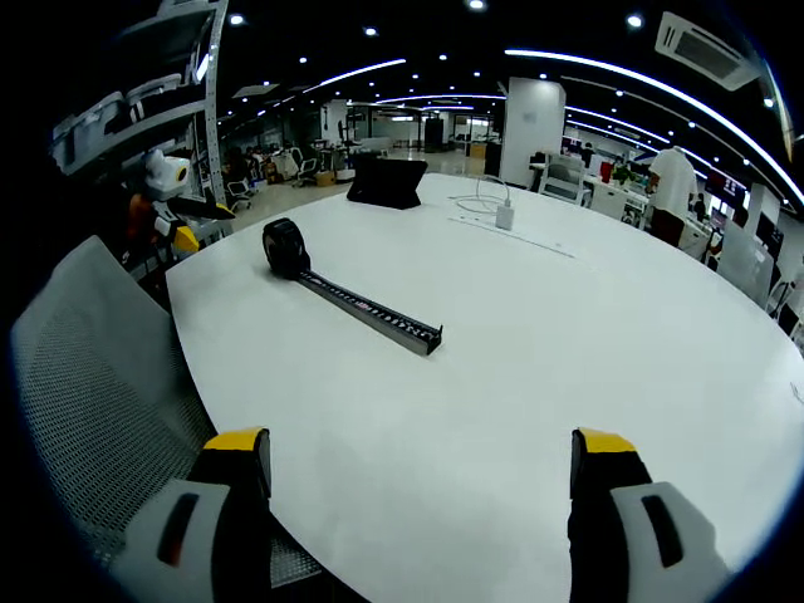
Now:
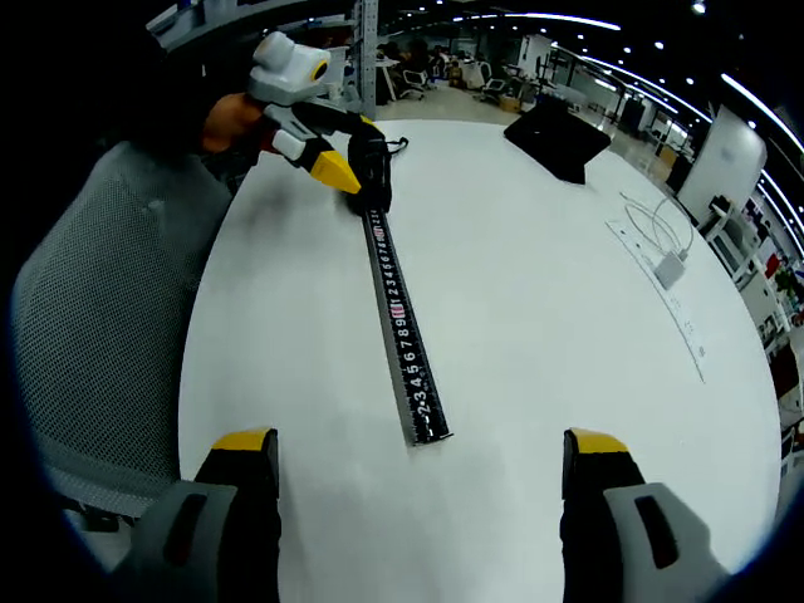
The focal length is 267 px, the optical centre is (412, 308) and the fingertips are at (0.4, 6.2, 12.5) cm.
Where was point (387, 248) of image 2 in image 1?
[332, 287]
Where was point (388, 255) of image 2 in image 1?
[338, 290]
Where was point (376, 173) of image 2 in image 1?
[296, 243]
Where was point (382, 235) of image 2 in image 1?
[320, 282]
